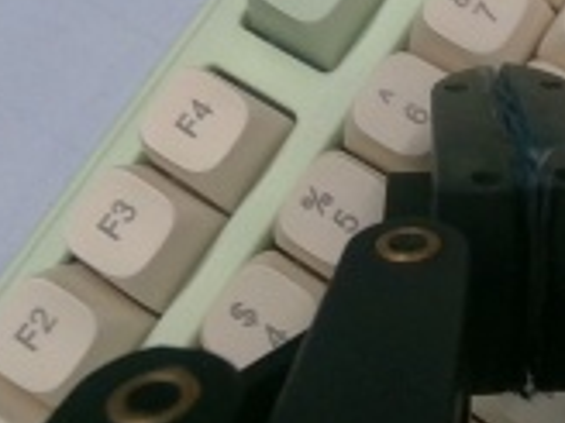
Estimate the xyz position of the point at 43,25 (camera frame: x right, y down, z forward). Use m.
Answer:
(-0.055, -0.044, 0.193)

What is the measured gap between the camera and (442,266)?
7.3cm

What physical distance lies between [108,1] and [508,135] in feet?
0.417

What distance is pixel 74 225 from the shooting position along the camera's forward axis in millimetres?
120

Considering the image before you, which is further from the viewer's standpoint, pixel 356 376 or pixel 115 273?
pixel 115 273

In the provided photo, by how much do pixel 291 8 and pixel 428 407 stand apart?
3.09 inches

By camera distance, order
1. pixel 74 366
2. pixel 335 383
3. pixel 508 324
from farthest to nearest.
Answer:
pixel 74 366 > pixel 508 324 > pixel 335 383

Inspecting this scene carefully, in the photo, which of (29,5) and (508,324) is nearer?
(508,324)

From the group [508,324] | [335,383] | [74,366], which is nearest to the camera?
[335,383]

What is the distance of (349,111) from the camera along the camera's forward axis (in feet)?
0.373

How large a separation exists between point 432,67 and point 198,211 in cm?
4.2

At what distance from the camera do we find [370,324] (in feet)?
0.217

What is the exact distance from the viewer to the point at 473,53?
0.357ft

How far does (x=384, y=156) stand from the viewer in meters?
0.110

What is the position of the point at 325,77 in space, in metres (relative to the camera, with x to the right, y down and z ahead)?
(0.007, -0.022, 0.124)

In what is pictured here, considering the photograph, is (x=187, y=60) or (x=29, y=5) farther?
(x=29, y=5)

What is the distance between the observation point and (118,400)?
0.067 metres

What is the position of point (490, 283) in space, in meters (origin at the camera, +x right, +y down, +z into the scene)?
(0.023, 0.008, 0.081)

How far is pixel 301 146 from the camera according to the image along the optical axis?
12.1 cm

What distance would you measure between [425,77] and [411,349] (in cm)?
5.8

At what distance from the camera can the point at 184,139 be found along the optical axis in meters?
0.119

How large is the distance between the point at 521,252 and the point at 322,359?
0.098 feet

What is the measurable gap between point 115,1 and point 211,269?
0.093 meters
